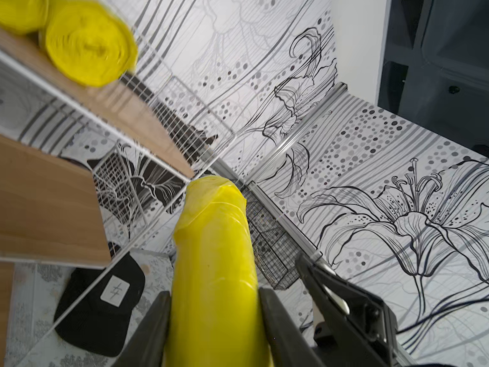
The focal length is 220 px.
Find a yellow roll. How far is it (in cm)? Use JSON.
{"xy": [89, 42], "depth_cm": 15.0}
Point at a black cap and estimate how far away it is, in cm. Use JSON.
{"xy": [93, 327], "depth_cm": 44.4}
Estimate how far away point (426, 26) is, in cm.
195.0
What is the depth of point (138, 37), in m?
0.426
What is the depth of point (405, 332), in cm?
51.0
